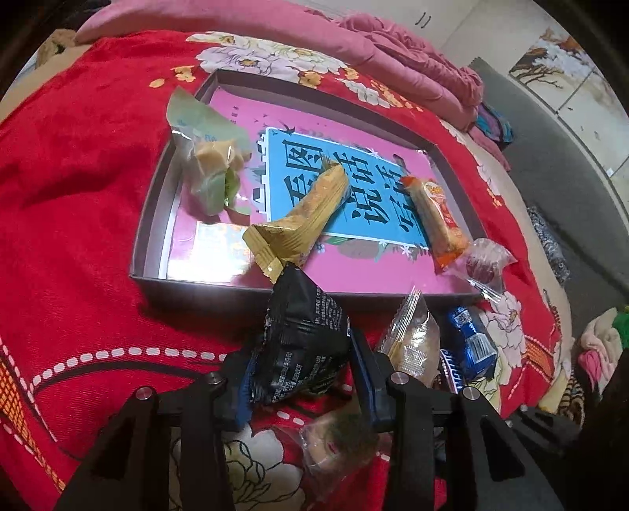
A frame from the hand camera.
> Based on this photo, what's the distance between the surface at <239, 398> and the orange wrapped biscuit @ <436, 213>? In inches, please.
Estimated: 8.3 in.
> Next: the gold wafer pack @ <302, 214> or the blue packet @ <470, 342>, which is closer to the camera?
The gold wafer pack sits closer.
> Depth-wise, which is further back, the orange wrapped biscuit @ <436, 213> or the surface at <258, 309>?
It's the orange wrapped biscuit @ <436, 213>.
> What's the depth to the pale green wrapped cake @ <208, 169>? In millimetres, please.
It's roughly 116 mm from the lens.
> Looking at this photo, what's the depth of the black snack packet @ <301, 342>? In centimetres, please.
Close to 8.2 cm.
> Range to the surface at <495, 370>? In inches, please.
The depth is 6.7 in.
